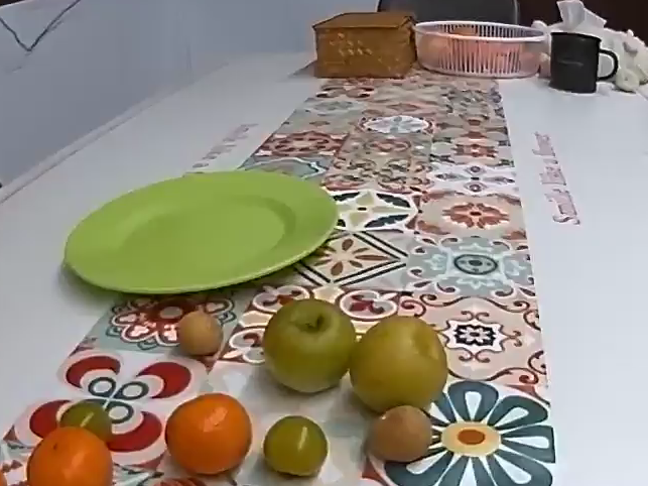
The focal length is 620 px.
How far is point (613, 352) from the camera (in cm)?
34.7
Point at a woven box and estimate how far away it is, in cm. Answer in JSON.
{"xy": [351, 42], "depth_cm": 100.3}
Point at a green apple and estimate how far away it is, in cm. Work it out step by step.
Position in the image: (306, 333)
Endpoints: (291, 388), (323, 302)
Size in the image = sqrt((323 - 291)^2 + (388 - 302)^2) = 92 px
Real size: about 4.7 cm
Distance = focal length * real size / size in the image = 620 * 4.7 / 92 = 31.7 cm
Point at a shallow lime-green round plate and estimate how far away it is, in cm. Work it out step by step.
Position in the image: (200, 229)
Endpoints: (65, 251), (336, 212)
Size in the image = sqrt((336 - 65)^2 + (251 - 212)^2) = 274 px
Real size: about 21.9 cm
Distance = focal length * real size / size in the image = 620 * 21.9 / 274 = 49.6 cm
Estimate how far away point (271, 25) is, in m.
2.019
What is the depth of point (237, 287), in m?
0.434
